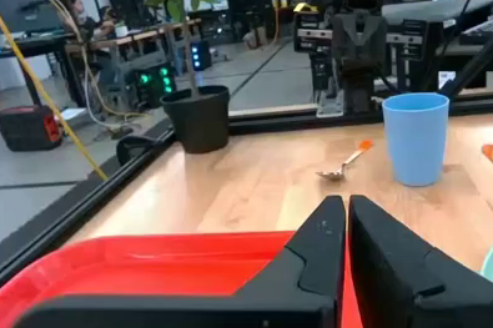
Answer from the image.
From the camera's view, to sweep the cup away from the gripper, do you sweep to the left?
no
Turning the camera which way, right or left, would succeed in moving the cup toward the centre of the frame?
right
